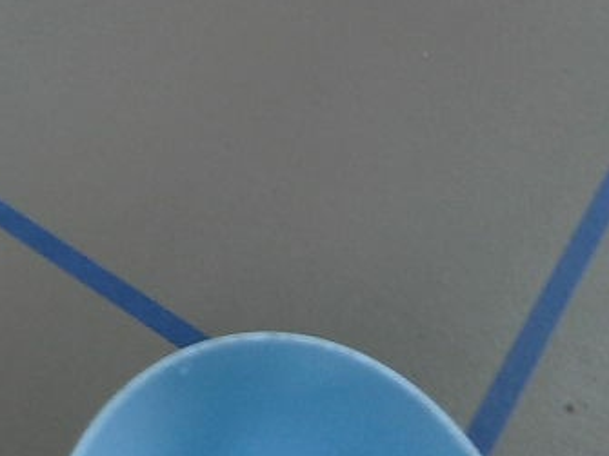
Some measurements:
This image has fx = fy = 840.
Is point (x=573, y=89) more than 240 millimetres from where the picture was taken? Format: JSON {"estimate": true}
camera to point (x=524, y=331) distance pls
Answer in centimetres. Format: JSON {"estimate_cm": 33.7}
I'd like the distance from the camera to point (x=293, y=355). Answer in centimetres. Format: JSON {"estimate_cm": 18.1}
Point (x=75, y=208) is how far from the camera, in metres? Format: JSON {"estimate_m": 0.337}
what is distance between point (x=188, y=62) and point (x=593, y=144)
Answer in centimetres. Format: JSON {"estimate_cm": 18.9}
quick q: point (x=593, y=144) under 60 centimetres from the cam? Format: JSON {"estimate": true}
